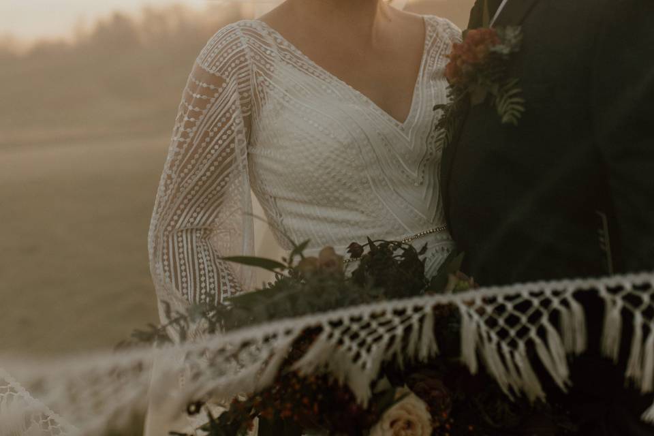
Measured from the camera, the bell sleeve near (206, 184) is 4 feet away.
